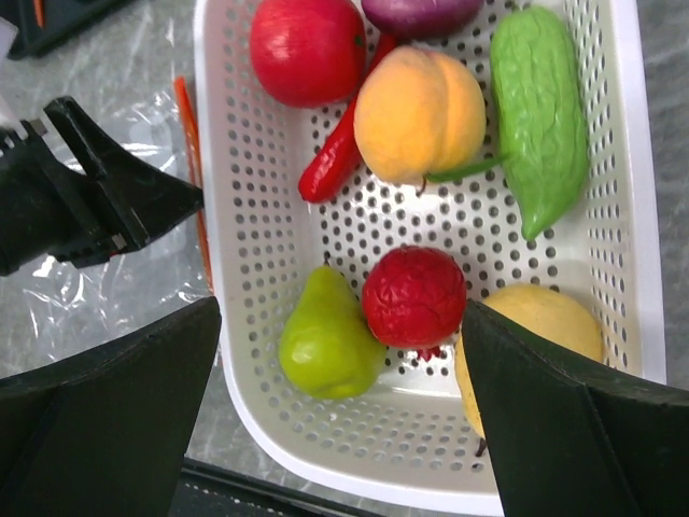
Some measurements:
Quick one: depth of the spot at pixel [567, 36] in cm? 22.7 cm
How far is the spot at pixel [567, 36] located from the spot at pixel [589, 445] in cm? 23.3 cm
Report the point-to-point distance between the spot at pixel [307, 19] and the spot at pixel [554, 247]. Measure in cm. 20.7 cm
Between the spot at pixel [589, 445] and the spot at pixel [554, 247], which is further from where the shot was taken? the spot at pixel [554, 247]
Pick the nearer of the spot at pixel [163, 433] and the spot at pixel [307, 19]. the spot at pixel [163, 433]
